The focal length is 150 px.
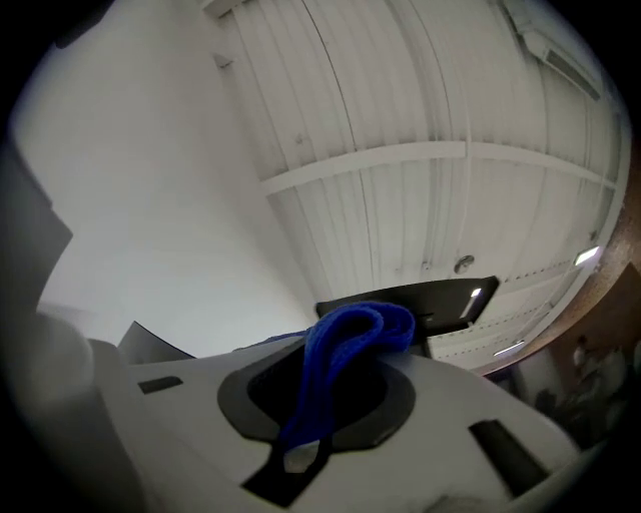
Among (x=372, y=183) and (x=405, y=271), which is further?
(x=405, y=271)

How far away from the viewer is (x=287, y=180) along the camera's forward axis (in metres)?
1.06

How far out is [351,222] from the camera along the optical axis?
4.229ft

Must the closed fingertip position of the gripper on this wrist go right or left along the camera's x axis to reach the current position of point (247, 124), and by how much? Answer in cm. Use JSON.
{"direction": "left", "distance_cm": 56.3}

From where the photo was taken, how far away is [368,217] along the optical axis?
4.048ft

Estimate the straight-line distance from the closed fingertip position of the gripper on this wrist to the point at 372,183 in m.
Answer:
1.19

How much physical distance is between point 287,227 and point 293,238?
0.13m

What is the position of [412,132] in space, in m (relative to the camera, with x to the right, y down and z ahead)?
(0.621, -0.854, 0.776)

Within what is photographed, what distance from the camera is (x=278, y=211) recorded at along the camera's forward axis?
132.1 cm

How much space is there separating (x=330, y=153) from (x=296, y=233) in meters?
0.77

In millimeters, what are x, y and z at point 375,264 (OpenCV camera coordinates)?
(555, 80, 1529)

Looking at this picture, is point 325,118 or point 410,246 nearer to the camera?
point 325,118

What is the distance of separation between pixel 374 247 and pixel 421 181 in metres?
0.71

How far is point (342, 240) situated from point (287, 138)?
0.97 metres

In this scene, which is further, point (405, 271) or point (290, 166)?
point (405, 271)

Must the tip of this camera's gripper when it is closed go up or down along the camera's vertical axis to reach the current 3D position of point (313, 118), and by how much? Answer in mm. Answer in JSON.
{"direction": "up", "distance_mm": 1009}

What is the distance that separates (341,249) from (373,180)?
702mm

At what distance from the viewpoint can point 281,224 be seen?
4.464 ft

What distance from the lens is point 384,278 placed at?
1.63 meters

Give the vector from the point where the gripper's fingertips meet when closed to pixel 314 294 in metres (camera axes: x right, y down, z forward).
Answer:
(-0.084, 0.437, 1.822)

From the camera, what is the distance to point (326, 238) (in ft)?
4.70

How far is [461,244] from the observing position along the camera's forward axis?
3.923 feet

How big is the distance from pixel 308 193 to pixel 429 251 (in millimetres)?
1272

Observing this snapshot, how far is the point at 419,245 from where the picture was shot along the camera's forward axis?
4.275 feet

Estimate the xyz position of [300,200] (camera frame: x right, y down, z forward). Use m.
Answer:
(-0.178, -0.472, 1.233)
